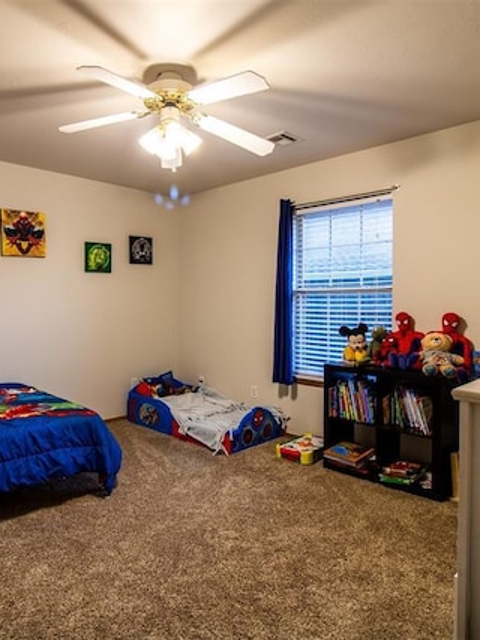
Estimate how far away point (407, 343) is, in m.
3.176
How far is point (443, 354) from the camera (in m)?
2.857
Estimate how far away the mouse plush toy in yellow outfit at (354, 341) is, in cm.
328.9
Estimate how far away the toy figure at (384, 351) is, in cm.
322.3
